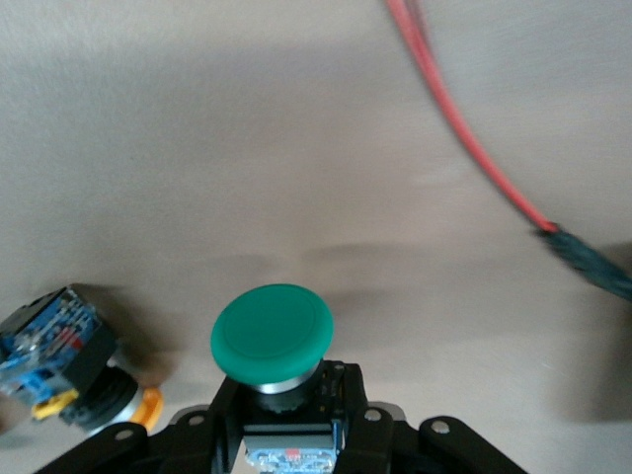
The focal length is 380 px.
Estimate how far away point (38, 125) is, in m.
0.141
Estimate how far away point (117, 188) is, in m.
0.152
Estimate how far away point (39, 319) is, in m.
0.158
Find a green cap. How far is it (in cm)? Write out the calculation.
Pixel: (273, 333)
Opposite edges: (210, 342), (333, 325)
Size in pixels = √((333 - 210)² + (342 - 325)²) = 124 px
Real size ≈ 3.9 cm
Distance = focal length · real size / size in pixels = 380 · 3.9 / 124 = 12.0 cm
